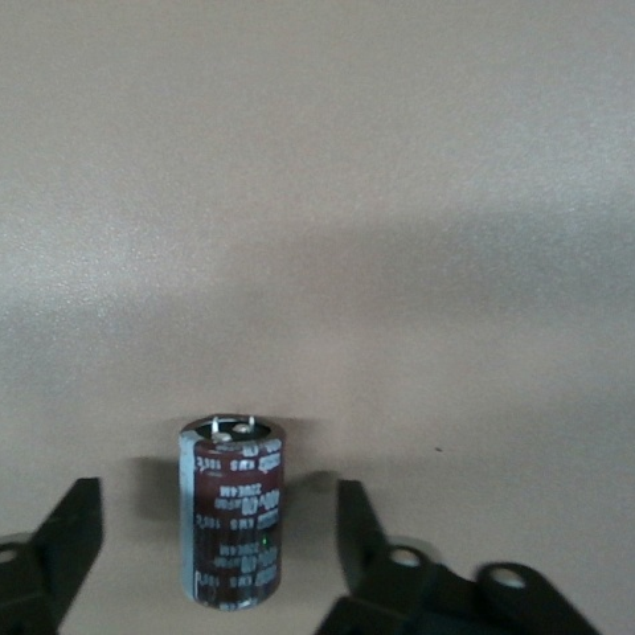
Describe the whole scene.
A dark brown capacitor stands upright on a plain greyish-beige surface, with its metal terminals pointing up. The black jaws of a gripper reach in from the bottom of the view on either side of it. The rest of the surface is almost empty, apart from soft shadows, faint reflections and a tiny dark speck.
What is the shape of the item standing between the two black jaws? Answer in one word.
Cylinder
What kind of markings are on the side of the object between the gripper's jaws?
It has rows of pale, upside-down printed letters and numbers, with a light stripe down one side.
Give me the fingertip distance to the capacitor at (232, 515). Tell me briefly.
approx 3.3 centimeters
